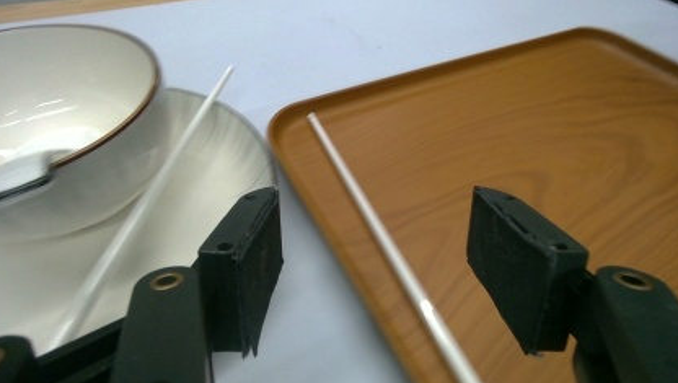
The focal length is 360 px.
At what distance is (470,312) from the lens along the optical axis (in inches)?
6.69

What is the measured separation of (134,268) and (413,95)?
0.224 m

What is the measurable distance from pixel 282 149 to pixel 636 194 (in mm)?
232

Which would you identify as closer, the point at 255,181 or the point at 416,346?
the point at 416,346

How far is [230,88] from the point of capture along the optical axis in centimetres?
27.4

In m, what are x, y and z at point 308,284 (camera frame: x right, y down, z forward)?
(-0.015, 0.046, 0.177)

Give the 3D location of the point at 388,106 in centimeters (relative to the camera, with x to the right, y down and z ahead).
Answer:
(3.8, -6.4, 27.0)

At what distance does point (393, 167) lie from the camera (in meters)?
0.228

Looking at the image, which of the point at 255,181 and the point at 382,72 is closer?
the point at 255,181

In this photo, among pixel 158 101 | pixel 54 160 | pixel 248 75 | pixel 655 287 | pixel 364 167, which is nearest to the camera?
pixel 655 287

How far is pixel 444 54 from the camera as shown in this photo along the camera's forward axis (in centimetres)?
33.0

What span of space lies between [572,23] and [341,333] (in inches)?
17.09

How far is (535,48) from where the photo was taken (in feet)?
1.124

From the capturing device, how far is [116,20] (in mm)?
331

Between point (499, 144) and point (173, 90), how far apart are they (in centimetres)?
22.0

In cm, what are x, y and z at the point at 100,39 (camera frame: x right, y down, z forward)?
(-12.2, -7.8, 18.0)

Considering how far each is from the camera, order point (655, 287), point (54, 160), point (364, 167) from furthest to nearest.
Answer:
1. point (364, 167)
2. point (54, 160)
3. point (655, 287)

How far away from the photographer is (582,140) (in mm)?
259

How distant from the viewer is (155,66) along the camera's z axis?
0.163 m

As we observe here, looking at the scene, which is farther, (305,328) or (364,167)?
(364,167)

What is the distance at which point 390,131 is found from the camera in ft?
0.823

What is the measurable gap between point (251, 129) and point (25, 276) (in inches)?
5.01

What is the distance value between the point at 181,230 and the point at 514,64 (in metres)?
0.314
